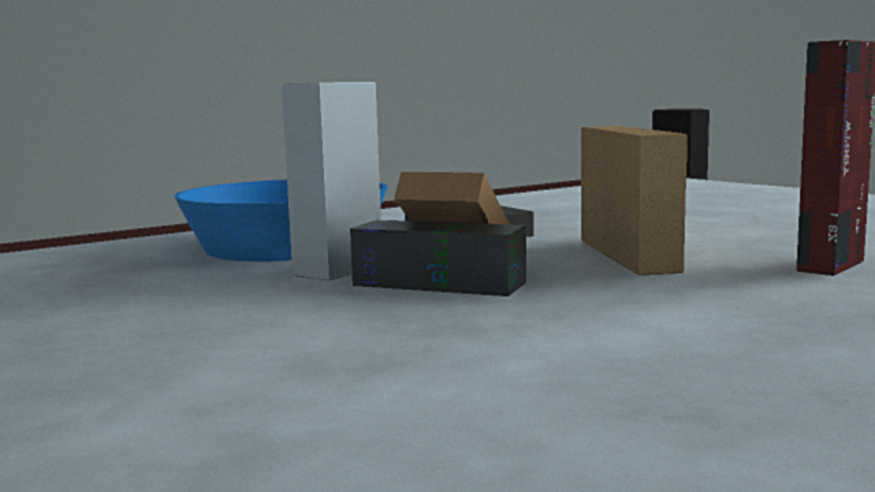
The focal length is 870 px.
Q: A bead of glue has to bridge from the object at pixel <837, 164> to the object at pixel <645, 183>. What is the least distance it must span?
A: 61mm
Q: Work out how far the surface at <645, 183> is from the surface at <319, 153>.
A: 177mm
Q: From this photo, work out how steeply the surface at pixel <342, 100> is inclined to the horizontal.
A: 90 deg
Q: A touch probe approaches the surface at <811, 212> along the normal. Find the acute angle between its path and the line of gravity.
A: 90 deg
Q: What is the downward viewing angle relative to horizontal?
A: 10 deg
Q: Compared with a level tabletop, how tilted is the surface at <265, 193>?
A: 67 deg
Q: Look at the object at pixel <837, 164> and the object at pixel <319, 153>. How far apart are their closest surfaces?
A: 234mm
